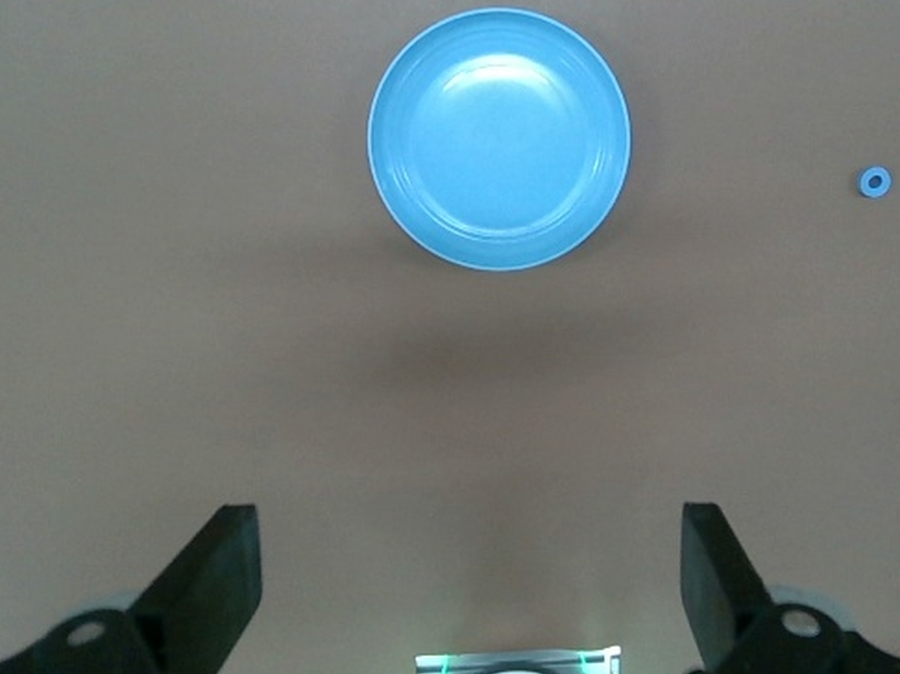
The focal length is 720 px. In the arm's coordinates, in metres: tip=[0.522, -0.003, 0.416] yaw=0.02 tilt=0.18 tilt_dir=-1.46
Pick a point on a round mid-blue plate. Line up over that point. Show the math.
Round mid-blue plate: pixel (498, 124)
Where the gripper would land: (494, 186)
Error right in the picture ≈ 0.004 m
Error up in the picture ≈ 0.048 m
Picture right, in the arm's axes = (cos(yaw), sin(yaw)) = (cos(0.02), sin(0.02)) = (1.000, 0.020)
Picture up, in the arm's axes = (-sin(yaw), cos(yaw)) = (-0.020, 1.000)
Move = error right × picture right + error up × picture up = 0.004 × (1.000, 0.020) + 0.048 × (-0.020, 1.000) = (0.003, 0.048) m
New position = tip + move = (0.522, -0.003) + (0.003, 0.048) = (0.525, 0.045) m
Distance to move = √(0.003² + 0.048²) = 0.048 m
Lined up to begin with (within 0.02 m)? 0.048 ≥ 0.02, so no
